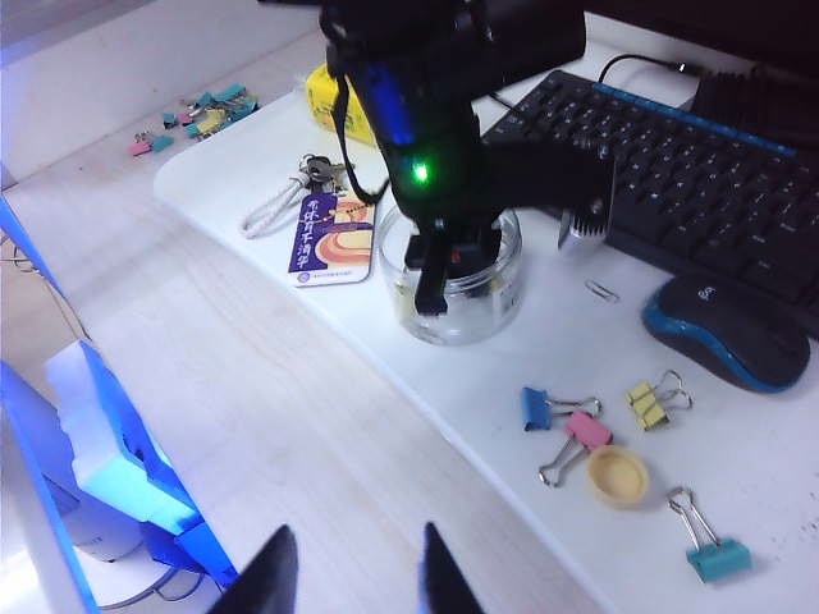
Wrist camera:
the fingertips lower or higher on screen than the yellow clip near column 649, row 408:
lower
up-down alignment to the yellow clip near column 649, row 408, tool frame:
down by 155 millimeters
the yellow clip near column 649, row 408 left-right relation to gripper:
right
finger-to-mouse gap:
322 millimeters
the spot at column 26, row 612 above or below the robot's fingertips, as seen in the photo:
below
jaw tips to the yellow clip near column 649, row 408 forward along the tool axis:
207 millimeters
